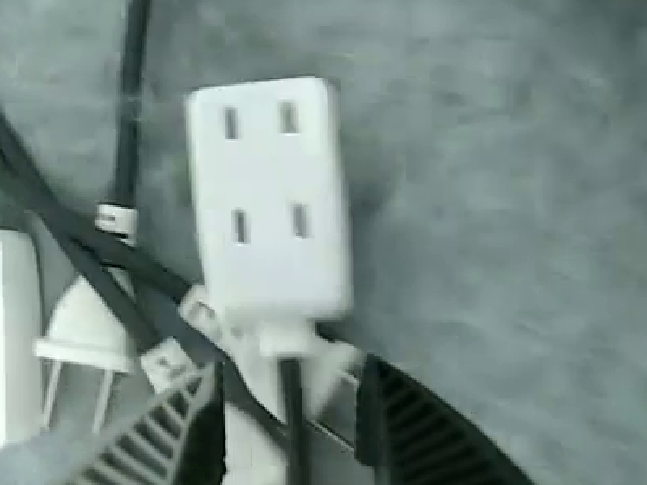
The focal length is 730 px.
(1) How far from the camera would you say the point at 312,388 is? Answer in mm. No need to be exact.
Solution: 161
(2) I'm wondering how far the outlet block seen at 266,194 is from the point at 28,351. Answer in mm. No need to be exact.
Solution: 70
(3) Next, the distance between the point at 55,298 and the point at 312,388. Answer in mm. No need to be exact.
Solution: 69
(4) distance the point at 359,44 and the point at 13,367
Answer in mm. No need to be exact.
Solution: 109
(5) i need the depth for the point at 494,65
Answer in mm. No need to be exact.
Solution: 168
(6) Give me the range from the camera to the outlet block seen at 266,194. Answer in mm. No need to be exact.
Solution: 152
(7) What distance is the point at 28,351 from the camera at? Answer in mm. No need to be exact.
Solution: 169
